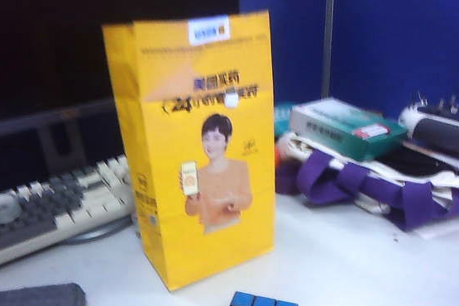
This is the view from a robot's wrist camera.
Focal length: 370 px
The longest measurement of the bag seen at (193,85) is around 0.279 m.
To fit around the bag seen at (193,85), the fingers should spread 0.168 m.
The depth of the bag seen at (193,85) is 0.361 m.
